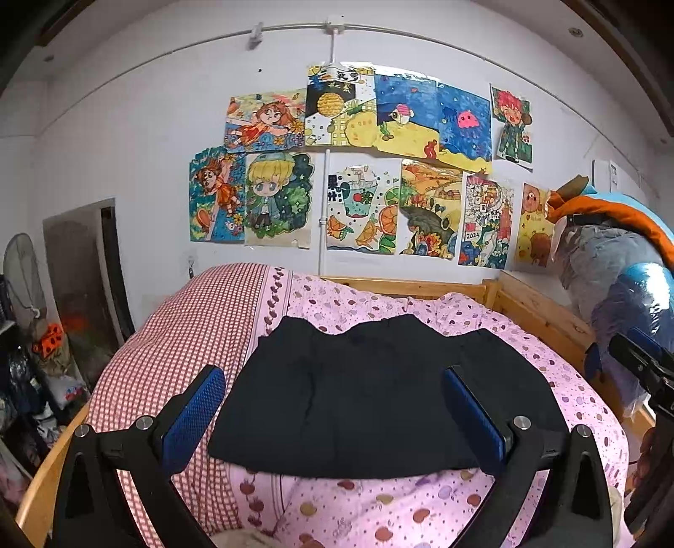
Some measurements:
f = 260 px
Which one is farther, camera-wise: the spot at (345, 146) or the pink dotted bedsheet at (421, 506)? spot at (345, 146)
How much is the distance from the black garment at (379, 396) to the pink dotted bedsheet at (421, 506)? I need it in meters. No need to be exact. 0.15
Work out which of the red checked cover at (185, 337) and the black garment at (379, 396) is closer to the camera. black garment
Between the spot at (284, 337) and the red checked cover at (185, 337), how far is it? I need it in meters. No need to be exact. 0.18
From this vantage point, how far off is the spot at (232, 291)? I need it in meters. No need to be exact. 0.55
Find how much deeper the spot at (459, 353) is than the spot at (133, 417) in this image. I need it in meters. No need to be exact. 0.15
